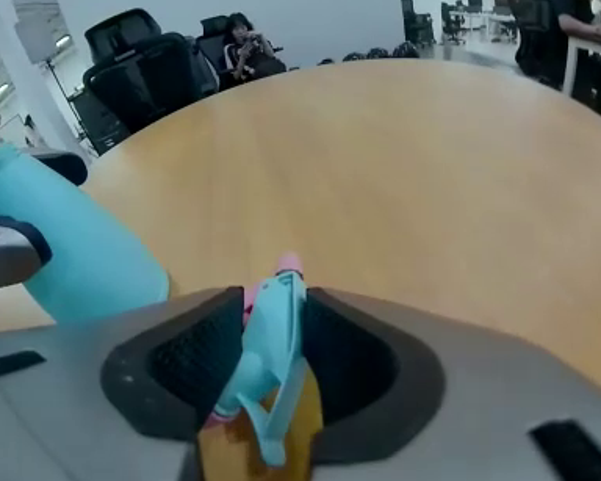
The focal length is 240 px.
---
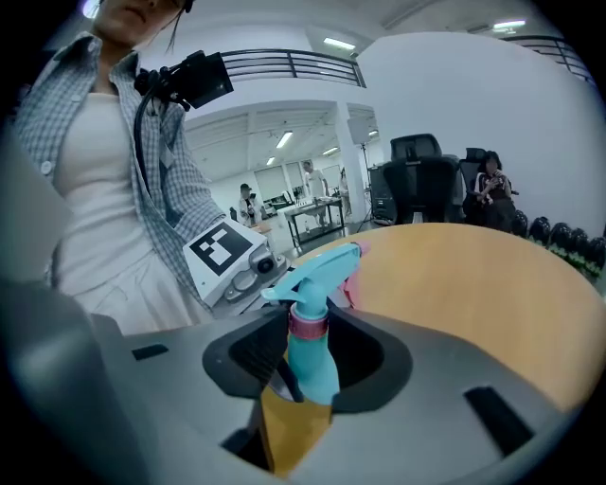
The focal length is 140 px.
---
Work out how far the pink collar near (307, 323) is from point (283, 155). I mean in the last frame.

5.265 meters

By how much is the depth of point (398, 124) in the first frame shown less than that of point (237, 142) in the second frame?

2.718 meters

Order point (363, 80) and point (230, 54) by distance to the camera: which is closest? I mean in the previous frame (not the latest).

Point (363, 80)

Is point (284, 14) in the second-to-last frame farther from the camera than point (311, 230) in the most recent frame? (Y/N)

N

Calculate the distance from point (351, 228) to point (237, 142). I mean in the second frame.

3.459 meters

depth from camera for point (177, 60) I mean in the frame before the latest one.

0.761 meters

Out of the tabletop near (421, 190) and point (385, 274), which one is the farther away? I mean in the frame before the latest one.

The tabletop near (421, 190)

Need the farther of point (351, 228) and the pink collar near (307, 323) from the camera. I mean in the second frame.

Point (351, 228)

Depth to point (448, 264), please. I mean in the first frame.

0.159 meters

